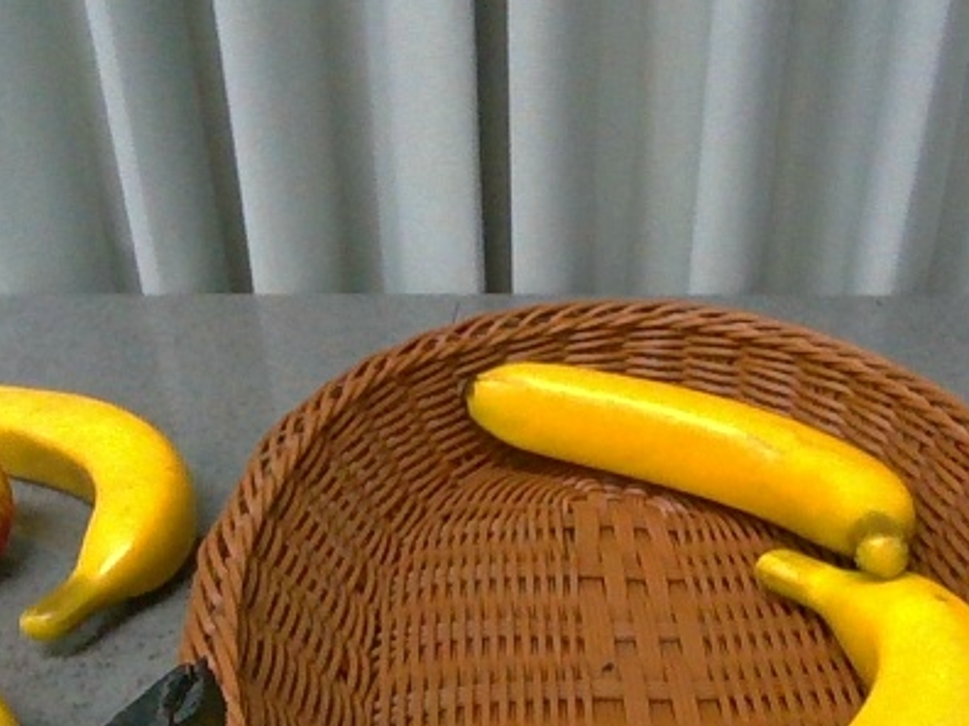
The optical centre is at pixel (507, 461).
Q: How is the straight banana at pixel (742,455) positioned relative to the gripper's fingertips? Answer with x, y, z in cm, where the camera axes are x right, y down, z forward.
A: (8.0, -2.5, 26.5)
